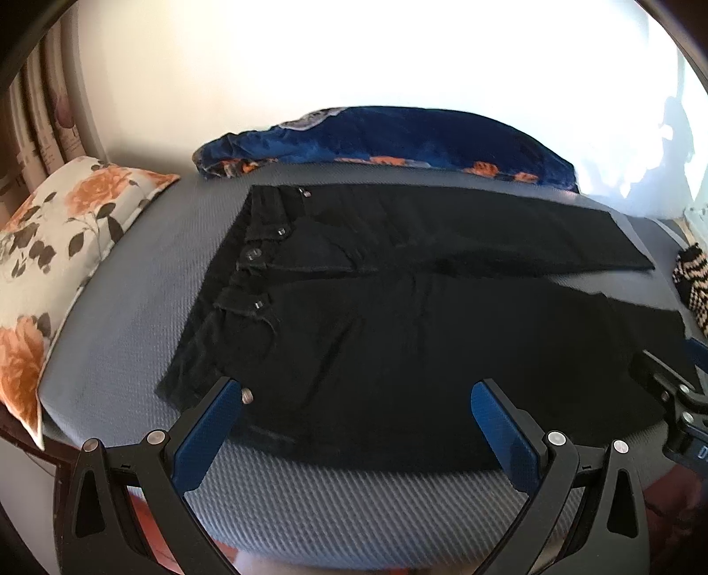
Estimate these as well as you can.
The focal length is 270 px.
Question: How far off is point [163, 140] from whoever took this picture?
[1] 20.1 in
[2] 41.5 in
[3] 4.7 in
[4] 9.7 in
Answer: 1

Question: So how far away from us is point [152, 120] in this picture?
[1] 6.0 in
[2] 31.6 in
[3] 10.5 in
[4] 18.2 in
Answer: 4

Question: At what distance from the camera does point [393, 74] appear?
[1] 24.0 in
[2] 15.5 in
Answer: 2

